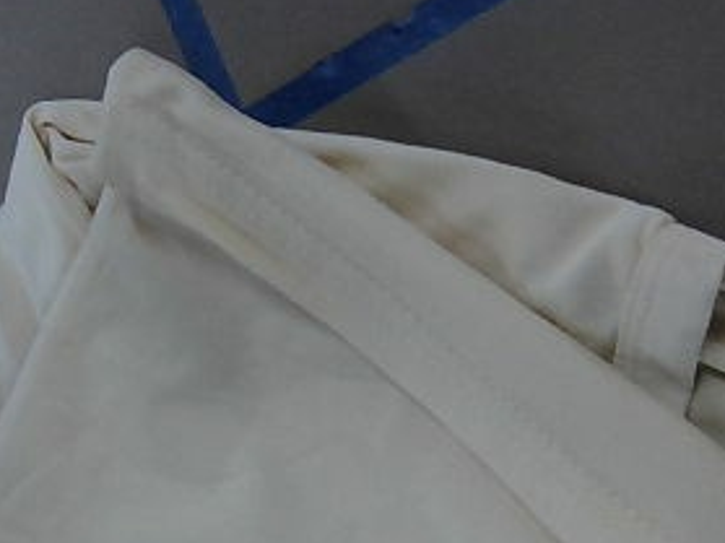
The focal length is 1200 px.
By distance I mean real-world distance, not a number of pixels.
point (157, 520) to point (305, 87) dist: 11.8 cm
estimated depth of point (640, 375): 25.4 cm
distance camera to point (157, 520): 31.4 cm
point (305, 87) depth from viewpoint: 29.5 cm
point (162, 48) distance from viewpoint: 31.6 cm
